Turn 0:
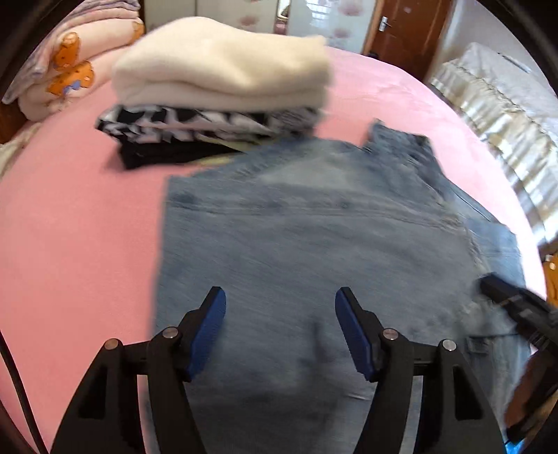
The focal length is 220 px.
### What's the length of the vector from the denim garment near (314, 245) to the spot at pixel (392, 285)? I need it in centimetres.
around 8.4 centimeters

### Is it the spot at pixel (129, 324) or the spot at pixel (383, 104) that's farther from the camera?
the spot at pixel (383, 104)

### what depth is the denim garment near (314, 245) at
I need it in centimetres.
around 18.5 centimeters

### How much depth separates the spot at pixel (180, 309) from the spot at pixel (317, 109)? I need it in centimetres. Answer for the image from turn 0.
around 6.4 centimeters

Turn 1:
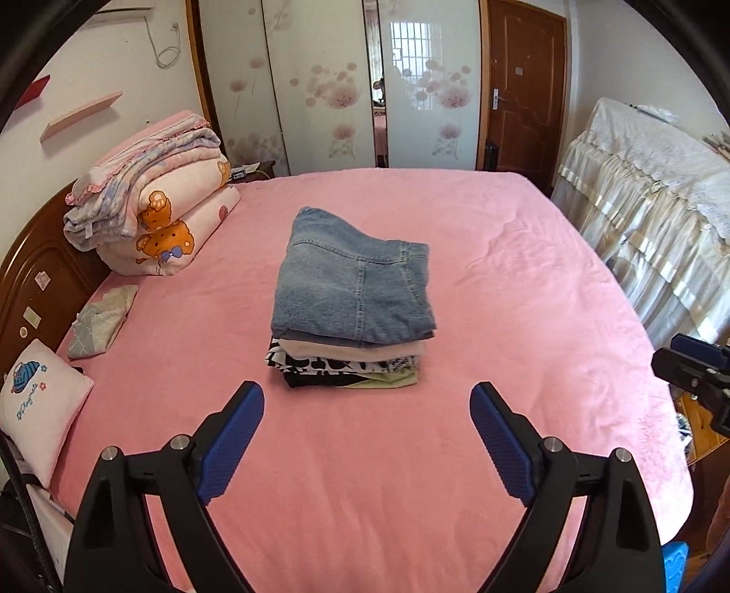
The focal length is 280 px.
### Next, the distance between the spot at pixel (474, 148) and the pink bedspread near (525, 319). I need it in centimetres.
around 172.9 centimeters

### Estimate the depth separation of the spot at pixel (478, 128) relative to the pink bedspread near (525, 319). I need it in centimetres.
around 100.5 centimeters

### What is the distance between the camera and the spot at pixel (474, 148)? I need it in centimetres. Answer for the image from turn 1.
around 172.9 centimeters

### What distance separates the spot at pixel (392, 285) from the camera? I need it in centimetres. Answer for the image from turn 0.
around 17.5 centimeters

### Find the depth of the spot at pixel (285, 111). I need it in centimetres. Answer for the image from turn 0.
around 20.6 centimeters

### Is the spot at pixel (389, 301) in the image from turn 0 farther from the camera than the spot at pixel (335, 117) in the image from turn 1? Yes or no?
no

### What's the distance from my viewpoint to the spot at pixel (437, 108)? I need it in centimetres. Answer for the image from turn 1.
around 155.2 centimeters

